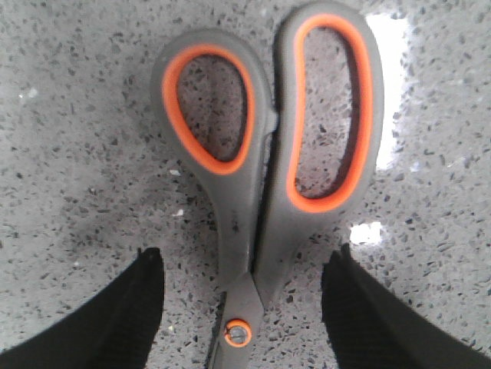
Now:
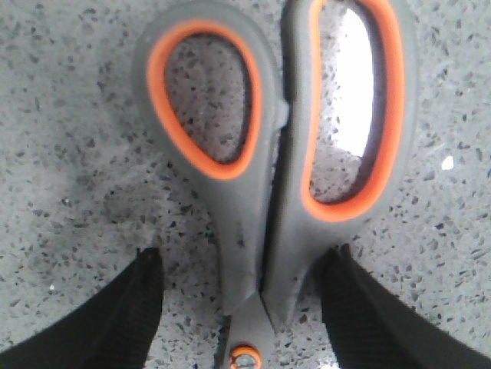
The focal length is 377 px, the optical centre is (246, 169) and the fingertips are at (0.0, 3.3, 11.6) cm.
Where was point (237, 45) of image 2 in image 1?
[235, 64]
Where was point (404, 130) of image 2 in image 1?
[372, 137]
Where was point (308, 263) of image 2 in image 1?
[293, 248]
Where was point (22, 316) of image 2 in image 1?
[50, 288]
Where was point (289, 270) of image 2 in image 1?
[276, 254]
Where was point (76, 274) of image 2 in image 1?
[97, 253]
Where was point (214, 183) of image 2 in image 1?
[215, 177]
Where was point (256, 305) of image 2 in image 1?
[248, 284]
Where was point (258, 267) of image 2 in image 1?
[250, 250]
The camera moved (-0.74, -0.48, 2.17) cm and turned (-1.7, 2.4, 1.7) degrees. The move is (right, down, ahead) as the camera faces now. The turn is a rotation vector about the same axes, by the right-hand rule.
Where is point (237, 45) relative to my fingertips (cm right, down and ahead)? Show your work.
In image 1: (235, 64)
Lens distortion: small
Corrected for the turn = (235, 64) rotated by (1.7, -2.4, -1.7) degrees = (216, 52)
Shift in x = 216 - 237 = -21 px
Pixels from centre = 216 - 246 = -30 px
Depth = (focal length * move right - pixels from centre * move ahead) / shift = (377 * (-0.74) - (-30) * 2.17) / (-21) = (-278.98 - (-65.1)) / (-21) = -213.88 / (-21) = 10.2 cm
Right of the camera = (x - centre x) * depth / focal length = (237 - 246) * 10.2 / 377 = -0.2 cm
Down from the camera = (y - centre y) * depth / focal length = (45 - 169) * 10.2 / 377 = -3.4 cm
From the fingertips = (right, down, depth) - fingertips = (-0.2, -3.4, 10.2) - (0.0, 3.3, 11.6) = (-0.2, -6.7, -1.4) cm
Between the fingers? no
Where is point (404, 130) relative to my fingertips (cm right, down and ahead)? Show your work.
In image 1: (372, 137)
Lens distortion: small
Corrected for the turn = (372, 137) rotated by (1.7, -2.4, -1.7) degrees = (354, 123)
Shift in x = 354 - 404 = -50 px
Pixels from centre = 354 - 246 = 108 px
Depth = (focal length * move right - pixels from centre * move ahead) / shift = (377 * (-0.74) - 108 * 2.17) / (-50) = (-278.98 - 234.36) / (-50) = -513.34 / (-50) = 10.3 cm
Right of the camera = (x - centre x) * depth / focal length = (404 - 246) * 10.3 / 377 = 4.3 cm
Down from the camera = (y - centre y) * depth / focal length = (130 - 169) * 10.3 / 377 = -1.1 cm
From the fingertips = (right, down, depth) - fingertips = (4.3, -1.1, 10.3) - (0.0, 3.3, 11.6) = (4.3, -4.4, -1.3) cm
Between the fingers? no
